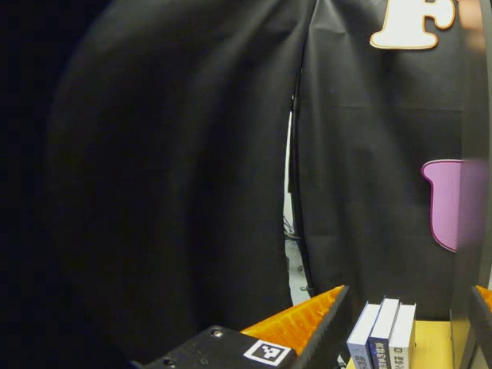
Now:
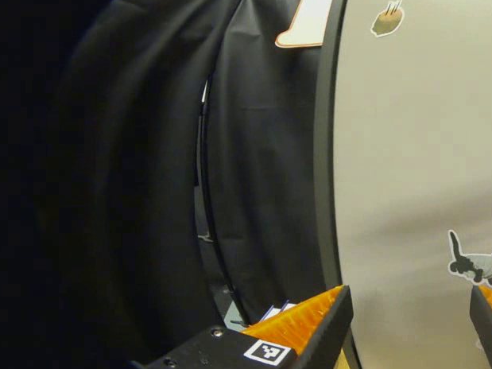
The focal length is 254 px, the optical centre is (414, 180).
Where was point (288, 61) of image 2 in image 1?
[383, 62]
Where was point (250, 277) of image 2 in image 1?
[335, 274]
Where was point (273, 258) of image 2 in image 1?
[360, 255]
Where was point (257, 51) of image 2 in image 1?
[345, 49]
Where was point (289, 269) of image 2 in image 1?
[373, 267]
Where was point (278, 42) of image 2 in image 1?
[372, 42]
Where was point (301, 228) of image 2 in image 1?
[394, 225]
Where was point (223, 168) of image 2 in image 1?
[315, 166]
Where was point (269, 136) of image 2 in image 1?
[366, 135]
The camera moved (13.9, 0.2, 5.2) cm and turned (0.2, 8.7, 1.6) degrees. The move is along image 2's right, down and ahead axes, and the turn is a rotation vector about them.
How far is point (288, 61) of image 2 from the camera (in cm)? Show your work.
Same point in image 1: (383, 62)
Lens distortion: too large to triangulate
Depth ~ 52.0 cm
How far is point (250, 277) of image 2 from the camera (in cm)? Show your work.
Same point in image 1: (335, 274)
Lens distortion: too large to triangulate
Depth ~ 54.3 cm
